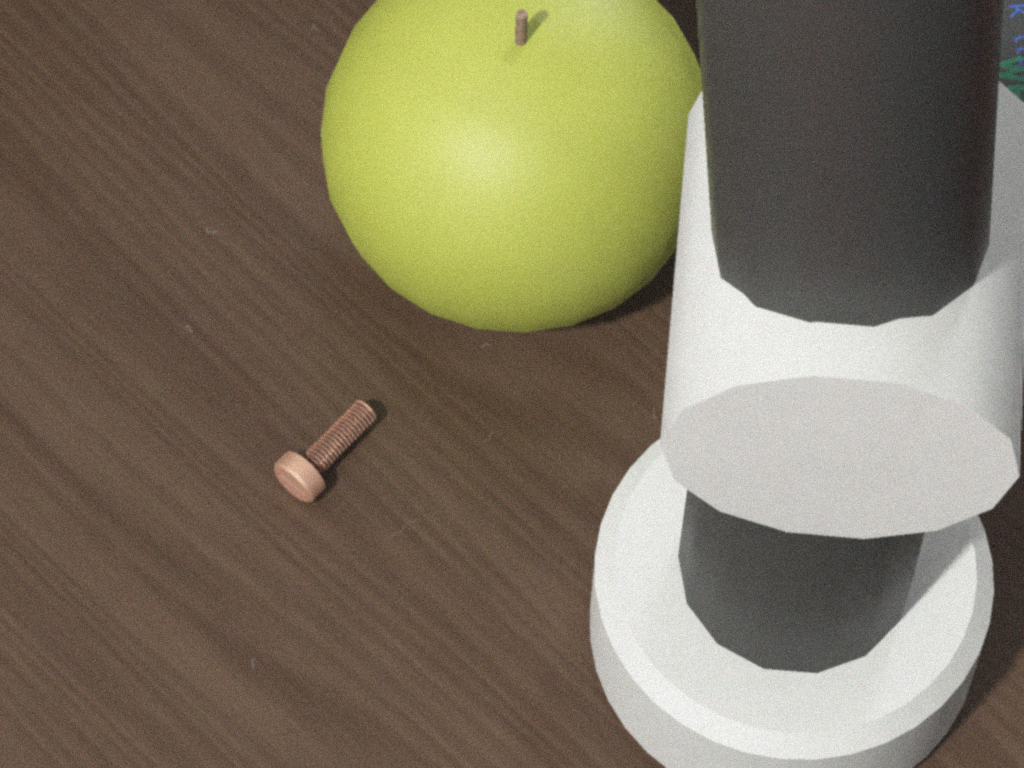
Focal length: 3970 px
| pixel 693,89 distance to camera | 840 millimetres |
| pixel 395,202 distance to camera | 827 millimetres |
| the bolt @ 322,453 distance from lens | 856 millimetres |
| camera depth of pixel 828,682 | 804 millimetres |
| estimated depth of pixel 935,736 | 823 millimetres |
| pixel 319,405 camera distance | 870 millimetres |
